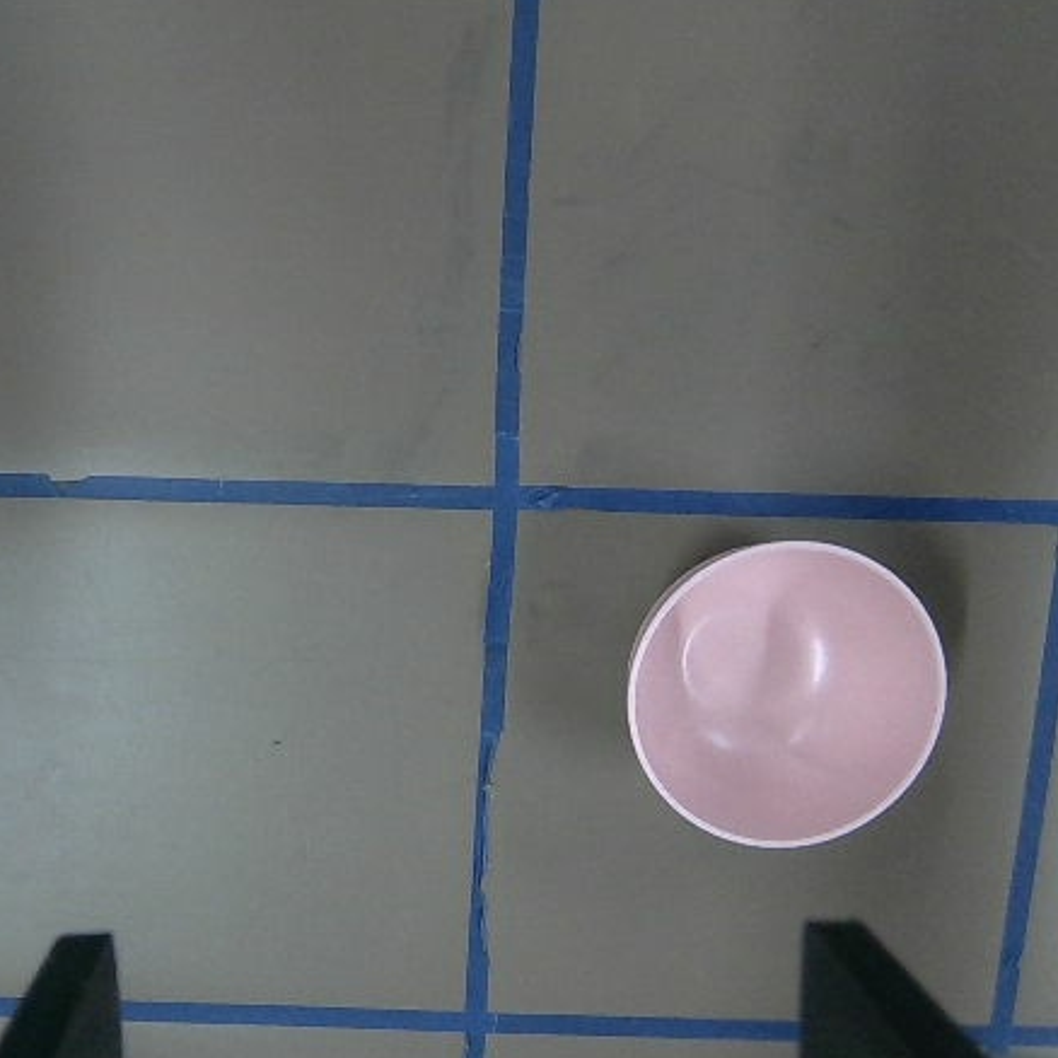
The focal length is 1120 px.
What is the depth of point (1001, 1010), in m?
0.500
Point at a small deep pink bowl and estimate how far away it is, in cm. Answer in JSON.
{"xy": [788, 689], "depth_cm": 47.2}
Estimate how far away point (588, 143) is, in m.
0.436
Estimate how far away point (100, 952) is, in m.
0.140
